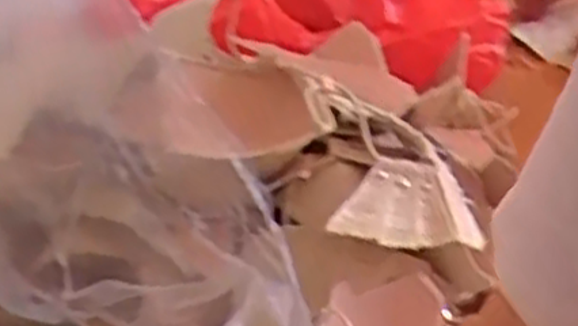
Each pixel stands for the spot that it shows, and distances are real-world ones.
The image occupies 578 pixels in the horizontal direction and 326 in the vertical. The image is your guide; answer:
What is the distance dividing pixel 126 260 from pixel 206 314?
12.6 cm

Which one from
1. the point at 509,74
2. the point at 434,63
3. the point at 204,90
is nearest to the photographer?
the point at 204,90

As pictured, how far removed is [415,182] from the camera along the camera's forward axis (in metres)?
0.677

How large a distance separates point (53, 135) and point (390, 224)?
243 millimetres

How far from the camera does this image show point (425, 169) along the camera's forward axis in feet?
2.235

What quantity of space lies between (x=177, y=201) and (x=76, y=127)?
0.102 metres

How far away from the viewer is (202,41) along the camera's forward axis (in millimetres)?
862

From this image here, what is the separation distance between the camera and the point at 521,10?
44.95 inches

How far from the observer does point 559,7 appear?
114.9cm

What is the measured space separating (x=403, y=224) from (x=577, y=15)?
60.2 cm

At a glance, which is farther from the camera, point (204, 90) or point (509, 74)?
point (509, 74)

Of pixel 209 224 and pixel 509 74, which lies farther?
pixel 509 74

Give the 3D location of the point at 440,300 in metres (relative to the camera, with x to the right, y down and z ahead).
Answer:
(0.113, 0.103, 0.702)

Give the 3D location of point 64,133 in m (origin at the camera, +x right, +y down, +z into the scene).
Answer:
(-0.157, -0.021, 0.677)

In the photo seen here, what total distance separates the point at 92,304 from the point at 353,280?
17.6cm

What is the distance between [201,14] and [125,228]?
0.809ft

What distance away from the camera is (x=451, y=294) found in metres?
0.716

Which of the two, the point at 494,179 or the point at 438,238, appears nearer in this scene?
the point at 438,238

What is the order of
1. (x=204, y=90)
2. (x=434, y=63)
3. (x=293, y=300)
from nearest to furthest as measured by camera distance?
(x=293, y=300)
(x=204, y=90)
(x=434, y=63)

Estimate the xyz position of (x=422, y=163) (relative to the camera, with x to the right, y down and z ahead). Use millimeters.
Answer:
(97, 1, 681)

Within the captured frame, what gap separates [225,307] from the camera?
58.3 centimetres

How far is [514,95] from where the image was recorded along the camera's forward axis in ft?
3.688

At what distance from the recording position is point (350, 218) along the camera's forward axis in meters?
0.643
